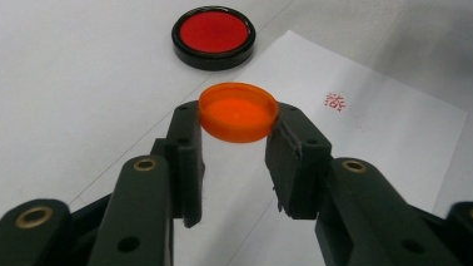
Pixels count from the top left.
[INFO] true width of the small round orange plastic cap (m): 0.023
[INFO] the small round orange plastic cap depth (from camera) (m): 0.086
